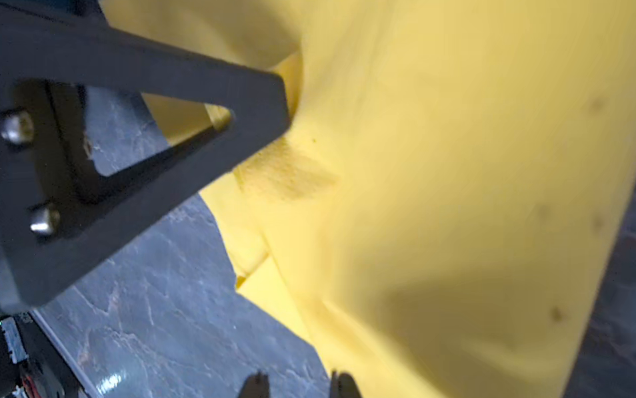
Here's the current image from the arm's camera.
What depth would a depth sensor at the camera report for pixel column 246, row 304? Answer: approx. 17.0cm
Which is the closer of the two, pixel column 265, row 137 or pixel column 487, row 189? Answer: pixel column 487, row 189
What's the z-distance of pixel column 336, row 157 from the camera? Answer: approx. 11.1cm
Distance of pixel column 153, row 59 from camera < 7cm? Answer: no
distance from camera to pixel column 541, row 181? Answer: approx. 8.3cm
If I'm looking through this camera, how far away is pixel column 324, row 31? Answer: approx. 10.7cm
